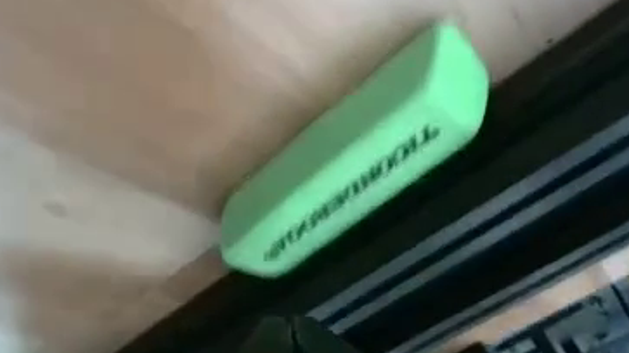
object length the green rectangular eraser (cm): 6
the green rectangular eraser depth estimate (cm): 10
